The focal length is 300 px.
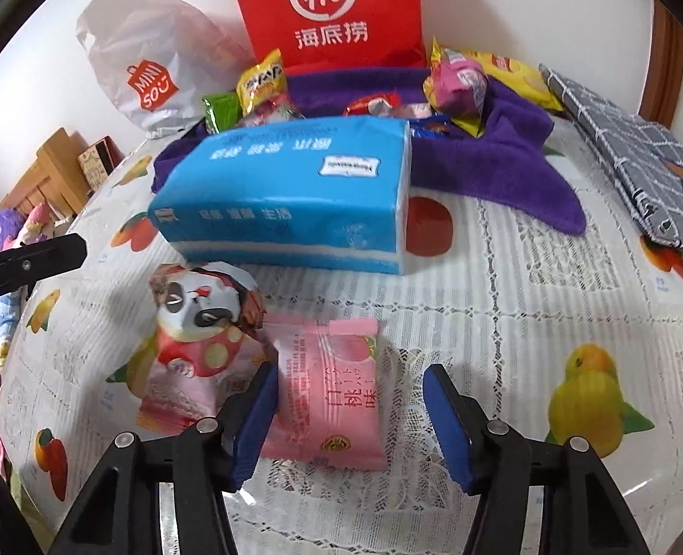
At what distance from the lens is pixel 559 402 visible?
0.10 meters

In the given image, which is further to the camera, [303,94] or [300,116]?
[303,94]

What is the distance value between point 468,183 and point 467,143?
0.096 ft

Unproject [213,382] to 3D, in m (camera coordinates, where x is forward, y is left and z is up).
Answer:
(0.099, 0.049, -0.039)

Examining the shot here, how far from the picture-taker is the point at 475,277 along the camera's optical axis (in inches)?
5.99

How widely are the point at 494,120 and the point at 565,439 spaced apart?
0.758 feet

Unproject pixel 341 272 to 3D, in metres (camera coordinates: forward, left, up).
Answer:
(0.169, 0.000, 0.003)

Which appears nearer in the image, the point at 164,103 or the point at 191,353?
the point at 191,353

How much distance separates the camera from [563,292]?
0.14 m

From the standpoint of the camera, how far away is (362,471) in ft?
0.34

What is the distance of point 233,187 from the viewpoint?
140 mm

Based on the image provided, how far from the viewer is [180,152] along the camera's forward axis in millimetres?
263

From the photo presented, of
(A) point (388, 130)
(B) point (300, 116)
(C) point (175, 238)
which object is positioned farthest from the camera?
(B) point (300, 116)

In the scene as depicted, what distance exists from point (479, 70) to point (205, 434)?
1.006 feet

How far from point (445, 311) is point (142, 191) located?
1.159 ft

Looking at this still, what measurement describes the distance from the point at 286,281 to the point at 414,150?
0.12 meters

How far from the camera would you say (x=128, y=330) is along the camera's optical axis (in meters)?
0.17

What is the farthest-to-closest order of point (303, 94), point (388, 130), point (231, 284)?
point (303, 94), point (388, 130), point (231, 284)

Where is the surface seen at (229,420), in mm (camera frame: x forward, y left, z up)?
(74, 33, -41)

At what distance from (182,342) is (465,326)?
0.13m

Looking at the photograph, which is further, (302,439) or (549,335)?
(549,335)

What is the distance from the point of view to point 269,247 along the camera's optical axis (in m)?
0.16

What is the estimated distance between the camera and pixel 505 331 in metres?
0.13
